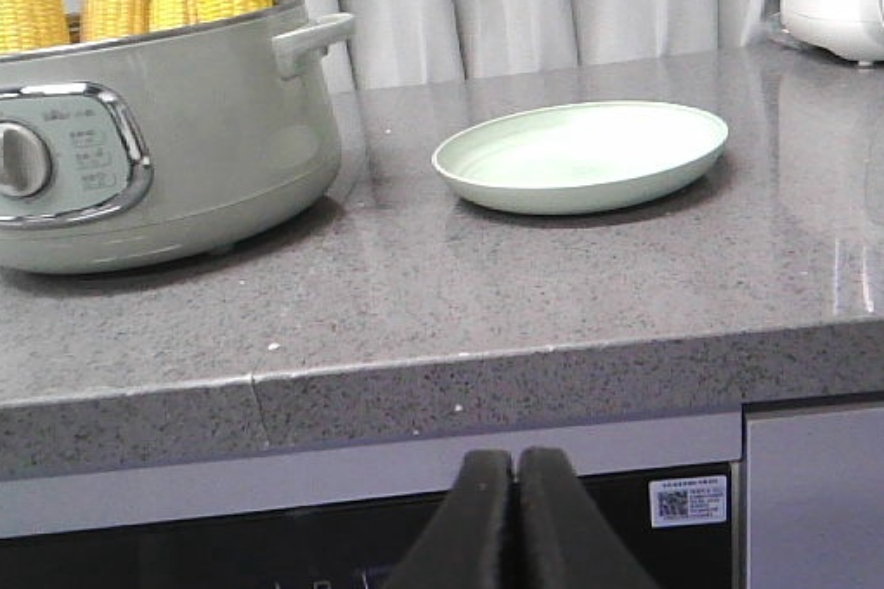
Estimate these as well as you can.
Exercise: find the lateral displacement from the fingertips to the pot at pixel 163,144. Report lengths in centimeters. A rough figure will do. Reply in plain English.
The off-center distance of the pot at pixel 163,144 from the gripper centerline is 19 cm left.
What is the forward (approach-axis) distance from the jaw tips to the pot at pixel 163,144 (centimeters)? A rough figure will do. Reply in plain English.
The gripper's remaining advance to be level with the pot at pixel 163,144 is 37 cm.
